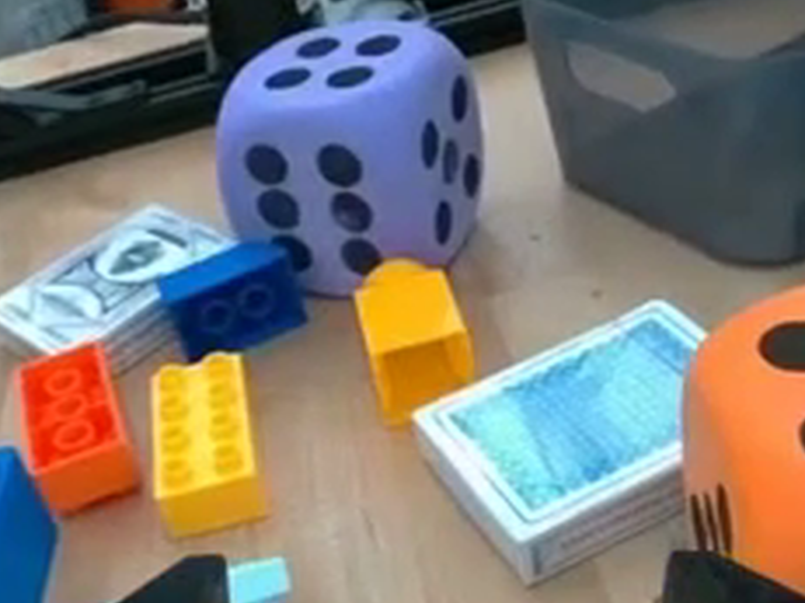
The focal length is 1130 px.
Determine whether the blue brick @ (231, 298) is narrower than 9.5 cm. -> yes
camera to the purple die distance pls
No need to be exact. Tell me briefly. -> Its depth is about 38 cm.
